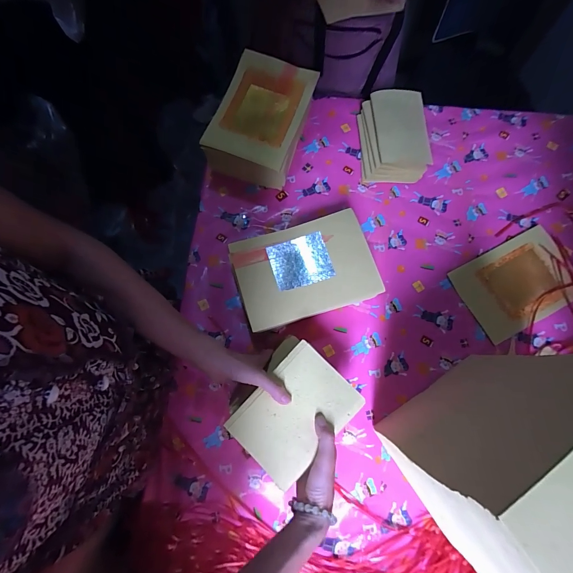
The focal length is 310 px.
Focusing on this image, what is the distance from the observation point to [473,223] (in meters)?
0.647

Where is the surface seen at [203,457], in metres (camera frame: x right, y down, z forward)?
(-0.143, 0.296, 0.544)

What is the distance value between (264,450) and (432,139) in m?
0.695

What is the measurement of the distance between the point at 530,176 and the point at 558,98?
1.053 meters

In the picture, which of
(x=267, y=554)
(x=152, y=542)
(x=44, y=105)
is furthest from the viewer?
(x=44, y=105)

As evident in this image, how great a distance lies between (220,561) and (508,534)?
1.450 feet

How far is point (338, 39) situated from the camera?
0.658m

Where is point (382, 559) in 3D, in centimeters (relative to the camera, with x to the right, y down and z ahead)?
(15.2, 43.2, 49.8)

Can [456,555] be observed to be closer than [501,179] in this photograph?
Yes

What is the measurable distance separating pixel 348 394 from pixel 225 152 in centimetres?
46.7

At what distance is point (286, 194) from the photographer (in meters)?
0.666

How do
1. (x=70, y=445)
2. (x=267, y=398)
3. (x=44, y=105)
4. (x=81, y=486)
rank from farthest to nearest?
1. (x=44, y=105)
2. (x=267, y=398)
3. (x=81, y=486)
4. (x=70, y=445)

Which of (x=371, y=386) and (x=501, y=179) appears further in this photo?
(x=501, y=179)

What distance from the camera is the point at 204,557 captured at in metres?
0.491

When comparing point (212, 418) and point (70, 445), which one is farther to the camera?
point (212, 418)

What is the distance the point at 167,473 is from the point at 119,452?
0.268 meters

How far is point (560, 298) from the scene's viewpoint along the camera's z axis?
0.608 m

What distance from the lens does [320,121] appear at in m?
0.713

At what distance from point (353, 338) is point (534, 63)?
132.1 centimetres

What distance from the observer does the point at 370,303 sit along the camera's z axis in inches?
24.02

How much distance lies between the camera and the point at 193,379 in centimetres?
57.8

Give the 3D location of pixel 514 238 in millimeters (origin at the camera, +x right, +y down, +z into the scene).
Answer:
(457, -97, 630)

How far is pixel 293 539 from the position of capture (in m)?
0.369
